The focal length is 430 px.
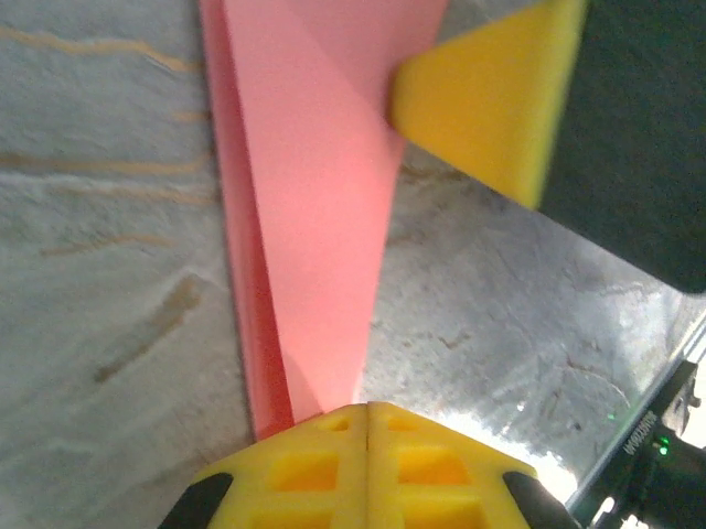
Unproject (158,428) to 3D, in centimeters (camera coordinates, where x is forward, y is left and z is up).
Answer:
(8.0, 3.7, -3.0)

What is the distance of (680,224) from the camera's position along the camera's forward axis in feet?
0.226

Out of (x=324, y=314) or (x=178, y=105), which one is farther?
(x=324, y=314)

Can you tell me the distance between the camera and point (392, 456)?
0.068 meters

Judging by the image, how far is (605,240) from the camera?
0.073 m

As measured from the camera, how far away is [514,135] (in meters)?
0.073

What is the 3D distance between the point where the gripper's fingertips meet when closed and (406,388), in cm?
3.4

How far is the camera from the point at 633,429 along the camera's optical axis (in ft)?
0.946

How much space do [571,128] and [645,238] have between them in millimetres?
22

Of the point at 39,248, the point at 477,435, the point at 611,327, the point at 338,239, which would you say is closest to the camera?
the point at 39,248

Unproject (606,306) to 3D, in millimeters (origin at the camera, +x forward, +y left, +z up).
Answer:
(211, -122, -20)

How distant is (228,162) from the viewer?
0.254ft

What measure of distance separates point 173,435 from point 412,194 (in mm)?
76

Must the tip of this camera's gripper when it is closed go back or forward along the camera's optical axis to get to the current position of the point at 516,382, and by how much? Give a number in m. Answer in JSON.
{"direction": "forward", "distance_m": 0.074}

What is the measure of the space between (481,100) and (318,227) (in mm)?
40

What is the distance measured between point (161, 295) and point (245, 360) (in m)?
0.022

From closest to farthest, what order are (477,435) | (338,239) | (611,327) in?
(338,239) < (477,435) < (611,327)

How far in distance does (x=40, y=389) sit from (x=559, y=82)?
0.311 feet

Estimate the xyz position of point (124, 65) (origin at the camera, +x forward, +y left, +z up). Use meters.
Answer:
(0.065, 0.035, 0.030)

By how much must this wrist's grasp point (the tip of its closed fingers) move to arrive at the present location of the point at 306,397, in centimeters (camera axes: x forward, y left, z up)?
(0.7, 1.3, 0.4)

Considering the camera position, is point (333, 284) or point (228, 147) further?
point (333, 284)

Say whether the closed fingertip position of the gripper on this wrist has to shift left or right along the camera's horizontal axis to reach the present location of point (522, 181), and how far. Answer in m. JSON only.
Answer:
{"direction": "right", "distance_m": 0.027}

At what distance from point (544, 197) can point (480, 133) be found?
1.6 cm

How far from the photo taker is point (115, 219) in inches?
2.69

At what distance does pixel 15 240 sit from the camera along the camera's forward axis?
6.1cm

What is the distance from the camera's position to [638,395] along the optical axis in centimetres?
28.1

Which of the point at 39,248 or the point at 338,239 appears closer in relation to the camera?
the point at 39,248
